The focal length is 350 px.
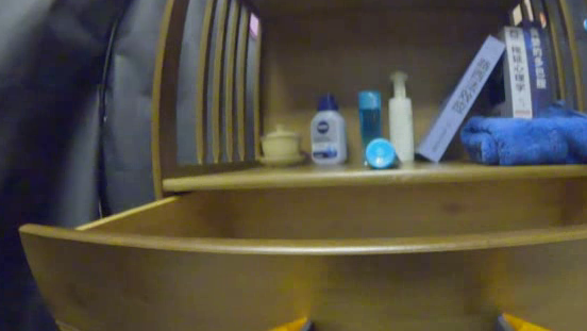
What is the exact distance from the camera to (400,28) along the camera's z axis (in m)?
0.662

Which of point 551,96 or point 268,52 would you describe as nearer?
point 551,96

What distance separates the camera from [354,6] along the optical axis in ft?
2.147

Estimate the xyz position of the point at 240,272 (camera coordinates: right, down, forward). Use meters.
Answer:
(-0.026, 0.054, 0.152)

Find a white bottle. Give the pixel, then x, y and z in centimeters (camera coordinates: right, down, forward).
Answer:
(328,133), at (5.9, -6.4, 61.1)

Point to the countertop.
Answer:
(268,176)

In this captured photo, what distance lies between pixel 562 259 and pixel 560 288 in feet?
0.058

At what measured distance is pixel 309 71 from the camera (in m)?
0.712

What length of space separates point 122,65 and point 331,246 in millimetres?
820

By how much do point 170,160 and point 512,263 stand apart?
390 mm

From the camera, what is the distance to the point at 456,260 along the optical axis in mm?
125

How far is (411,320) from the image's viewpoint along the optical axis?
0.132 metres

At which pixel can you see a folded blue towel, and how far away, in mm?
(542, 137), 284 mm

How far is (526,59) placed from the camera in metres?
0.438

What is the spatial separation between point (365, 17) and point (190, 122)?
0.462 m

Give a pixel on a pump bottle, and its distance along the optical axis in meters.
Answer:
(401,119), 0.608 meters

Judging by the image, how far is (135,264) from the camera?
171 millimetres

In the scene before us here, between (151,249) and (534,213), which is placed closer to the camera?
(151,249)

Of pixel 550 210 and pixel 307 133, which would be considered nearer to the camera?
pixel 550 210

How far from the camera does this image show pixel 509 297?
4.67 inches

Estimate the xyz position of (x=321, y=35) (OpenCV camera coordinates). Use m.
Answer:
(0.043, -0.319, 0.705)
